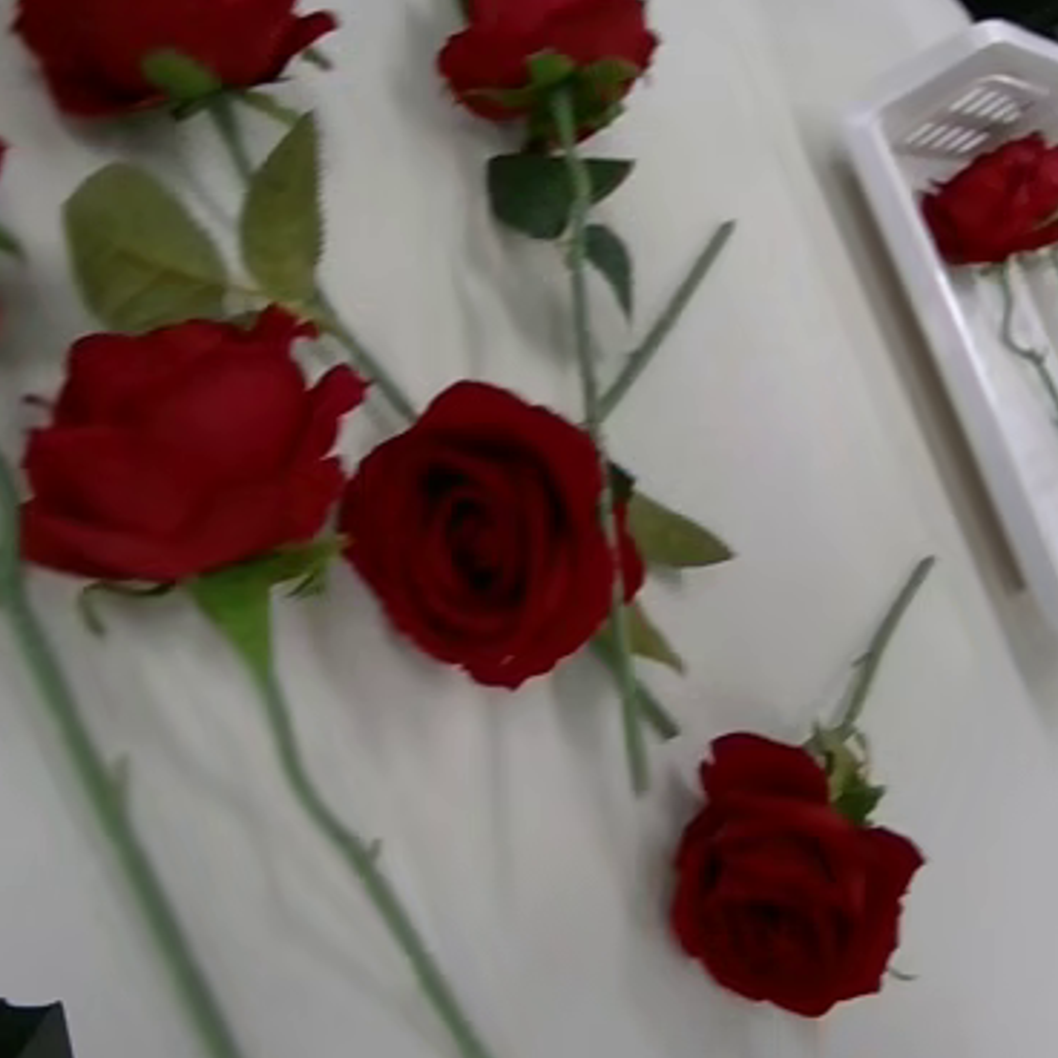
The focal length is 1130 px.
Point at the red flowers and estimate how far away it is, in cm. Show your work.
Pixel: (493, 527)
Opposite edges: (408, 432), (584, 644)
Size in the image = √((584 − 408)² + (644 − 432)²) = 276 px
Real size ≈ 8.3 cm
Depth = focal length × real size / size in the image = 1130 × 8.3 / 276 = 34.0 cm
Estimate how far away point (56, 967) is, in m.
0.259
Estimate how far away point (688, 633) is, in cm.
46.2
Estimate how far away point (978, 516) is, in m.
0.700
